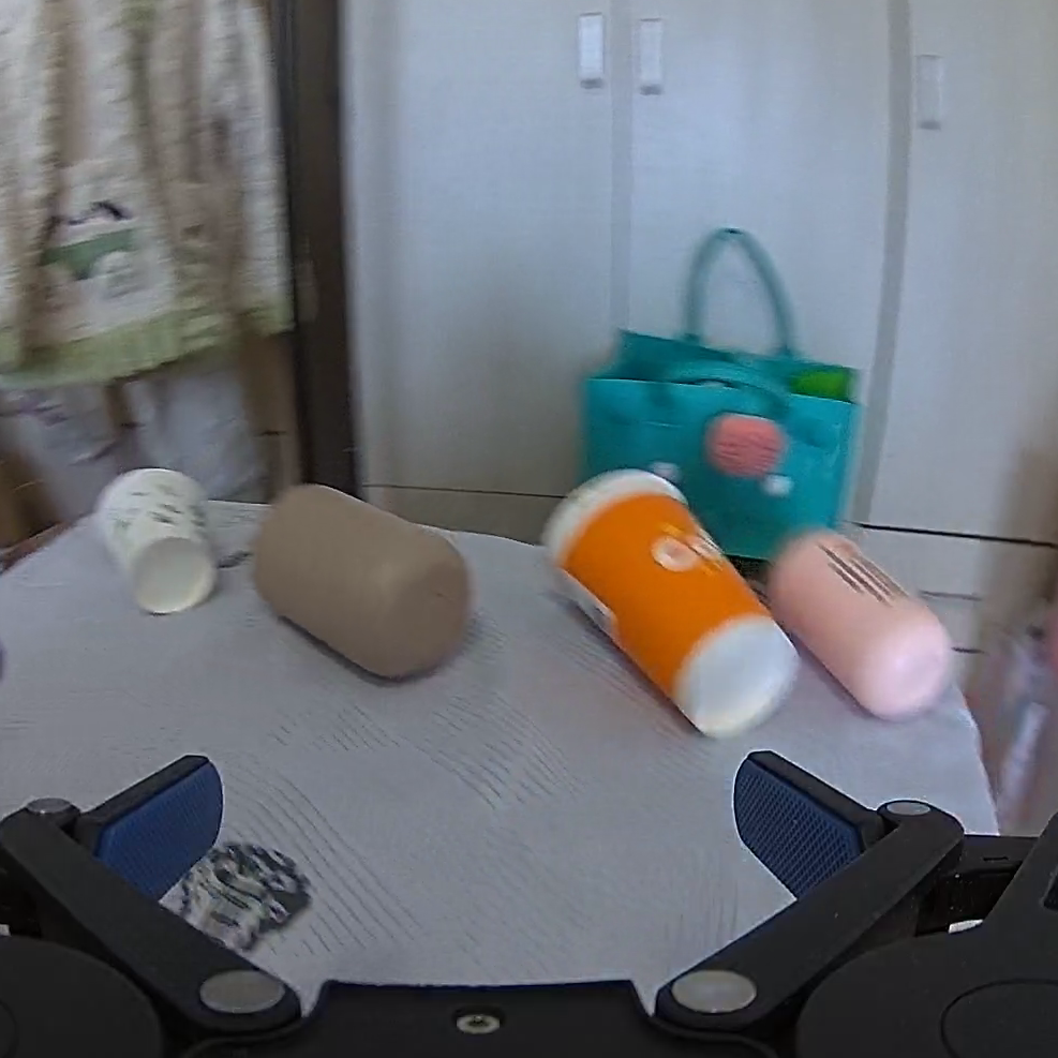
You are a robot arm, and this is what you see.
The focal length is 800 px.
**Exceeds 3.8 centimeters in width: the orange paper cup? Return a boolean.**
true

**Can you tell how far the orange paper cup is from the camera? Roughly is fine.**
about 40 centimeters

